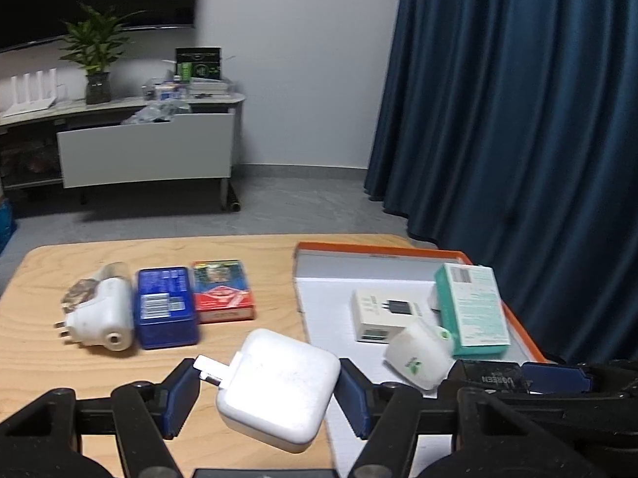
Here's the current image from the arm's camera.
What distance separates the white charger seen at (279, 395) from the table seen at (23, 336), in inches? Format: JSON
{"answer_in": 12.4}
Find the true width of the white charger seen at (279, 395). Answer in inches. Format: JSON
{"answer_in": 2.1}
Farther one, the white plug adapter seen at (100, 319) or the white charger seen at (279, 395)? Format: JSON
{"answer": "white plug adapter"}
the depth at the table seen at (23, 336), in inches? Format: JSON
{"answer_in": 12.2}
